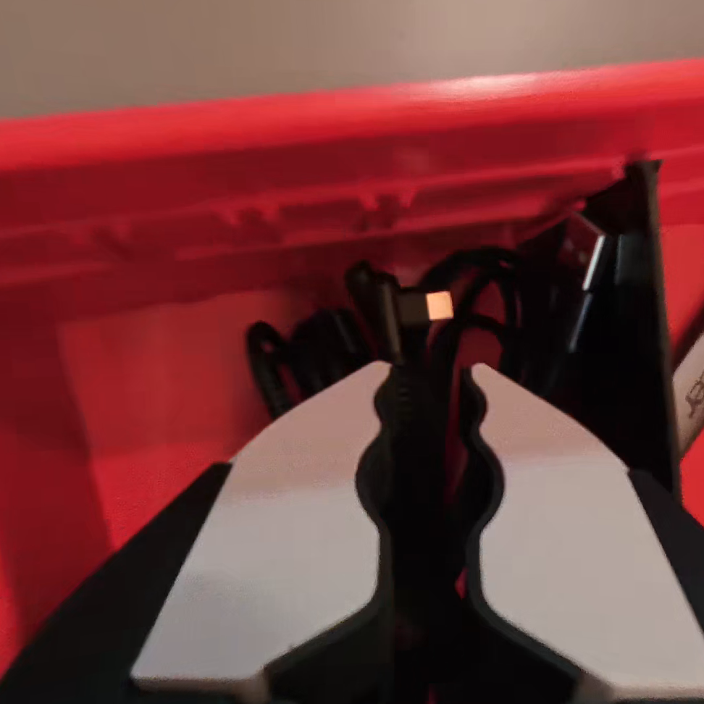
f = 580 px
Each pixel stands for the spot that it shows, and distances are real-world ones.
As the crow flies, the point at <244, 176> to the point at <127, 64> is 10.9 cm.
Seen from the camera, the point at <127, 64> lies at a depth of 17.5 cm.
From the point at <639, 24> to the point at <531, 432> it is 15.5 cm.
